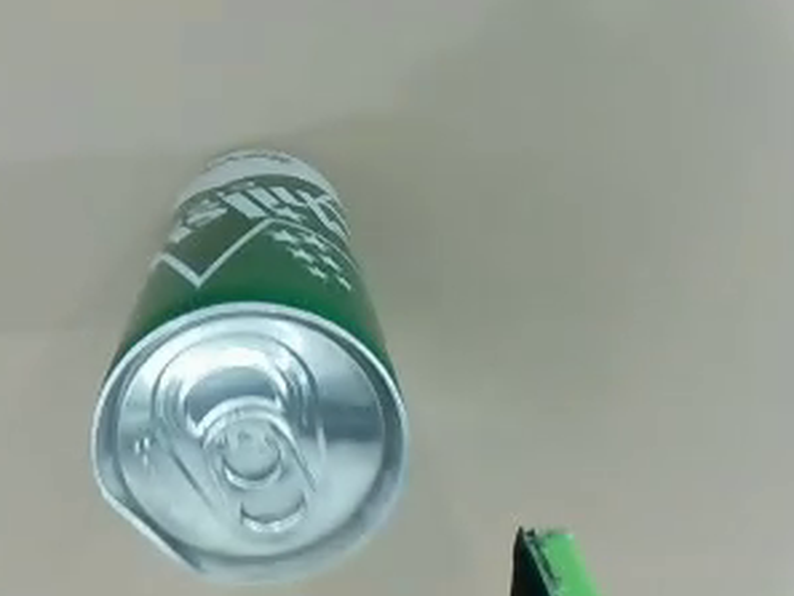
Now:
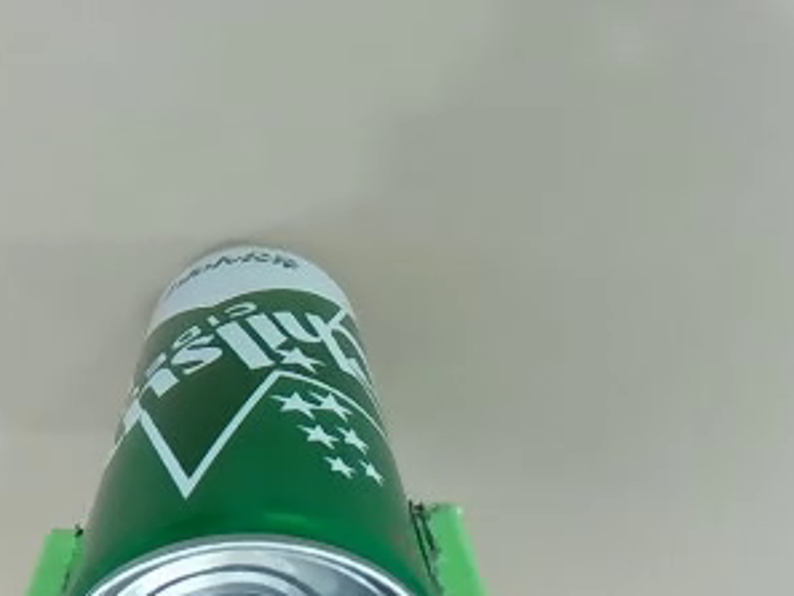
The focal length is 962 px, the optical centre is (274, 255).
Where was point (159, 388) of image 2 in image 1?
[177, 239]
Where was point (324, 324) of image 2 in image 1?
[312, 199]
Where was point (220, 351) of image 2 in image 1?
[225, 209]
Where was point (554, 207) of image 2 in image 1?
[503, 116]
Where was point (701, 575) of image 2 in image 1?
[666, 454]
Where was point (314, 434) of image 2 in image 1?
[298, 253]
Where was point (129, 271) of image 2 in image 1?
[141, 187]
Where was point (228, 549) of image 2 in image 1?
[228, 326]
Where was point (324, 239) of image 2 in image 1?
[306, 151]
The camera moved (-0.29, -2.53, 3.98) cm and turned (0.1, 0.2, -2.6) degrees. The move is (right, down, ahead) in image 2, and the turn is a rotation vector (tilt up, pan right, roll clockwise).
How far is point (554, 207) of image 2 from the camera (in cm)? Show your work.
Same point in image 1: (503, 116)
Lens distortion: too large to triangulate
Depth: about 23.6 cm
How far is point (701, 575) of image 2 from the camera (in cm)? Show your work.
Same point in image 1: (666, 454)
Lens distortion: too large to triangulate
Depth: about 27.0 cm
